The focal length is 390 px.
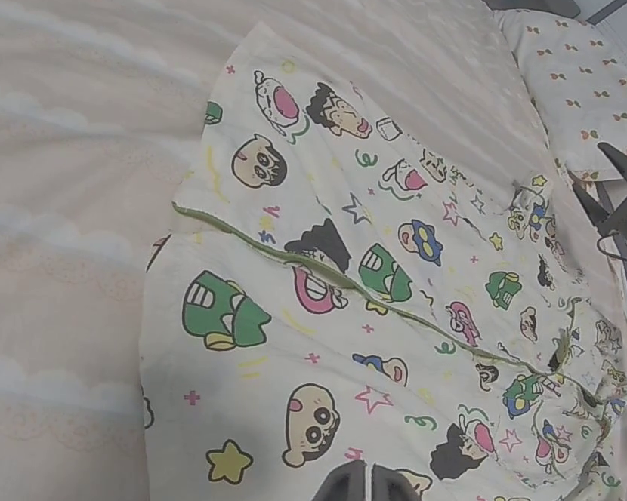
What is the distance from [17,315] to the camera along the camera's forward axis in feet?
0.535

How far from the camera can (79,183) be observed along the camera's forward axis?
0.669 feet

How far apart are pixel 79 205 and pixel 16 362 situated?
87 mm

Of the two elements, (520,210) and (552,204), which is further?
(552,204)

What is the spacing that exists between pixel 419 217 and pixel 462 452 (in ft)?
0.674

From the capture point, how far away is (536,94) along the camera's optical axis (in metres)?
0.852

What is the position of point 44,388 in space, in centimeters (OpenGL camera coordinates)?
(-12.5, -6.2, -15.7)

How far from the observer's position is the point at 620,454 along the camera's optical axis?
1.424 ft

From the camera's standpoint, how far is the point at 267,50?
307 mm

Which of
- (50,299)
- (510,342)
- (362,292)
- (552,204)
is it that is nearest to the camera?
(50,299)

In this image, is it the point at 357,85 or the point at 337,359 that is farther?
the point at 357,85

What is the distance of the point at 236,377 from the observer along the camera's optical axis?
0.204 m

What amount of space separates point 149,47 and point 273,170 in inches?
5.38

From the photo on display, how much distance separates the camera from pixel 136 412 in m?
0.175

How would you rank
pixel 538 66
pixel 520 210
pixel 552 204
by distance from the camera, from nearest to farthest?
pixel 520 210
pixel 552 204
pixel 538 66

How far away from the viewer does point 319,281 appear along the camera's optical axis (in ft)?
0.843

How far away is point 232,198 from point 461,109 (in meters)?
0.463

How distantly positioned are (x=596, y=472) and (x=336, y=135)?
419 millimetres

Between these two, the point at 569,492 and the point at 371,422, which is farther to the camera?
the point at 569,492

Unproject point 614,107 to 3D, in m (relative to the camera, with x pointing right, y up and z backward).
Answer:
(0.739, 0.371, -0.773)

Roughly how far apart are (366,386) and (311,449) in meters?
0.056

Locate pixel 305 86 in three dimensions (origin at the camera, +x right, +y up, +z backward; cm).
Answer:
(-0.9, 14.2, -32.6)

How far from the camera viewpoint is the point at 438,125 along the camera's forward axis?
47.8cm
